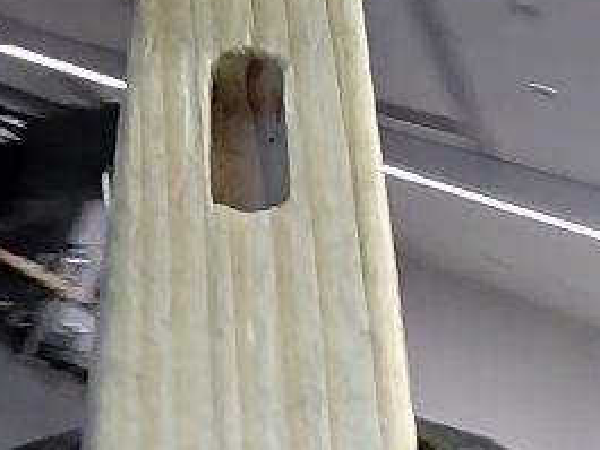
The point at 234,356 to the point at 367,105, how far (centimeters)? 4.5 cm
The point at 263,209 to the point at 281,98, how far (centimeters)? 1.8 cm
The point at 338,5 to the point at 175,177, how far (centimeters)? 4.1 cm
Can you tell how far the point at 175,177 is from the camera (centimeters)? 9.7 cm
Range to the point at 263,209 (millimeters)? 102 mm
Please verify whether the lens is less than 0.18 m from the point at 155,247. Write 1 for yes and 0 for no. 1
